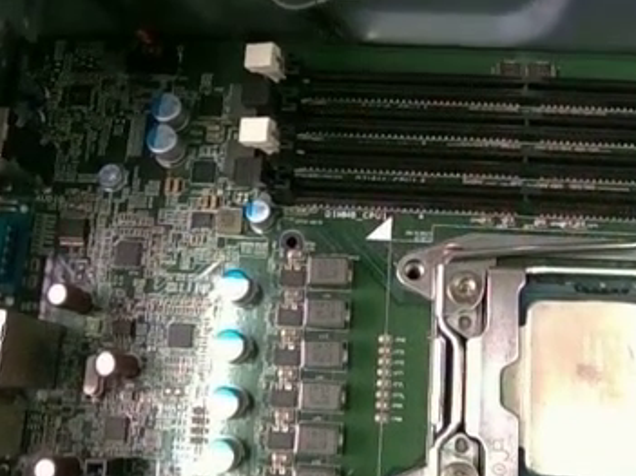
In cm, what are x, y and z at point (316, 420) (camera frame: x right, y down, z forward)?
(0.0, 4.5, 17.6)

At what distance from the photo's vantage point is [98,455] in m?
0.18

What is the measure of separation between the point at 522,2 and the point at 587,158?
4.3 centimetres

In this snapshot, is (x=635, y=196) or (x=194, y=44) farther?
(x=194, y=44)

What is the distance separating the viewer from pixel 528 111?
0.18 metres

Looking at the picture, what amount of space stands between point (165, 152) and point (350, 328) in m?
0.07

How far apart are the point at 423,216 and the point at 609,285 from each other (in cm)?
5.0

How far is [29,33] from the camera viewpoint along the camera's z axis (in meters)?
0.17

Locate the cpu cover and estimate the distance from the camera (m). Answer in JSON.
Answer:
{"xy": [491, 399], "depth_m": 0.167}

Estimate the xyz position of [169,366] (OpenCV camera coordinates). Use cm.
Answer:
(-3.8, 3.3, 18.5)

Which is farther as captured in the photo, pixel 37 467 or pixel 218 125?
pixel 218 125

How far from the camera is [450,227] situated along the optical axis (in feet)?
0.61

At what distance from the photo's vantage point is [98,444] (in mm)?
182

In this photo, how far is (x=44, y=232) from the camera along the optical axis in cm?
19.6

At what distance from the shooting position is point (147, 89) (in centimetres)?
20.3

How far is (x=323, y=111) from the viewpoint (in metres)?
0.19

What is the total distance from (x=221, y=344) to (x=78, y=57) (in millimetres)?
94
